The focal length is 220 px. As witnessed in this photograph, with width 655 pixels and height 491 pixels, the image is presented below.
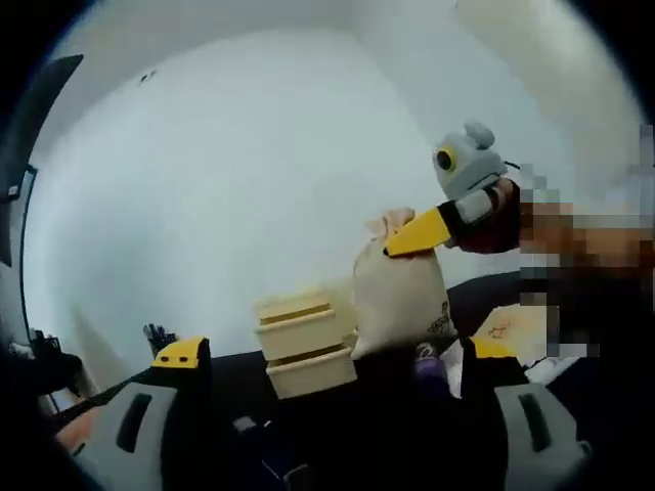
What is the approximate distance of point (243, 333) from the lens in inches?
22.25

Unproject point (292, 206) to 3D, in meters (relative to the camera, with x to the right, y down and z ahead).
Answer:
(-0.121, -0.122, 0.649)

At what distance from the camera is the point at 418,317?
0.138 metres

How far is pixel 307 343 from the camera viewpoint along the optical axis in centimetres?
30.9

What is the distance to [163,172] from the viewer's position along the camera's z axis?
0.598 m

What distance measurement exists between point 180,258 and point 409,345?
2.261ft

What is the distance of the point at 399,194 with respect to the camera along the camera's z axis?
0.713 m

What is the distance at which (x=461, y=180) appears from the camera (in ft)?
0.631

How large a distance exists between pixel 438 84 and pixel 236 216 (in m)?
0.873

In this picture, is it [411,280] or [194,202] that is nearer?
[411,280]

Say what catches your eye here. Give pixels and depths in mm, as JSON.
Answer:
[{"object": "bag", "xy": [401, 296], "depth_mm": 141}]

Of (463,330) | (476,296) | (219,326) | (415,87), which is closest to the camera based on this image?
(463,330)

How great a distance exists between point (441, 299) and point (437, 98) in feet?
2.745

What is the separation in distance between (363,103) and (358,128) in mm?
158

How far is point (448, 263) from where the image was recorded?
708mm

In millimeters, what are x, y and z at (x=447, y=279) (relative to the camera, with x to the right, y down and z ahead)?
(418, 122, 699)

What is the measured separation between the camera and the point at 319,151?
695mm

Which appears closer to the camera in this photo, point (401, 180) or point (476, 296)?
point (476, 296)
